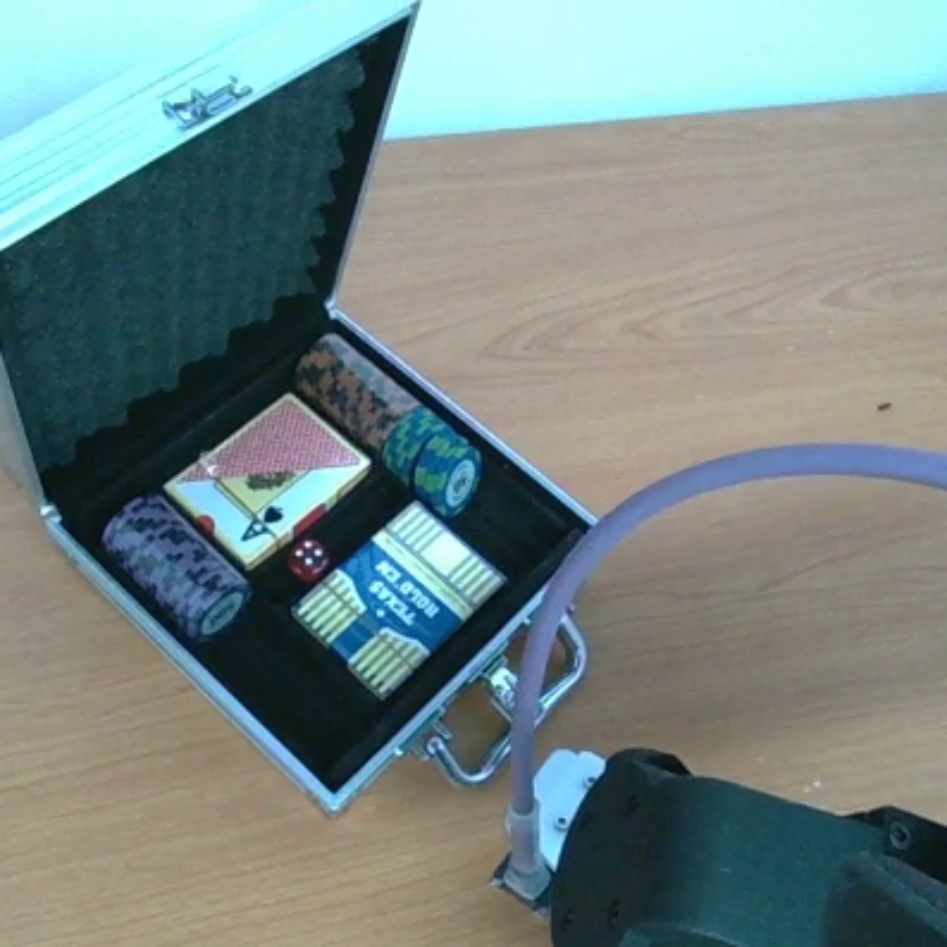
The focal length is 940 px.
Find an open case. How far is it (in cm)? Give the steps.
Position in the image: (108, 287)
Edges: (148, 70), (412, 743)
Size in the image = sqrt((412 - 148)**2 + (743 - 70)**2) = 723 px
True size ~ 29.1 cm
Distance = focal length * true size / size in the image = 940 * 29.1 / 723 = 37.8 cm
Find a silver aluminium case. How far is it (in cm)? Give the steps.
Position in the image: (196, 263)
Edges: (148, 70), (412, 743)
Size in the image = sqrt((412 - 148)**2 + (743 - 70)**2) = 723 px
True size ~ 29.1 cm
Distance = focal length * true size / size in the image = 940 * 29.1 / 723 = 37.8 cm
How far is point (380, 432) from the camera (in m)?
0.502
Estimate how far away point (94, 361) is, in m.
0.416
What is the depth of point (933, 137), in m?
0.712
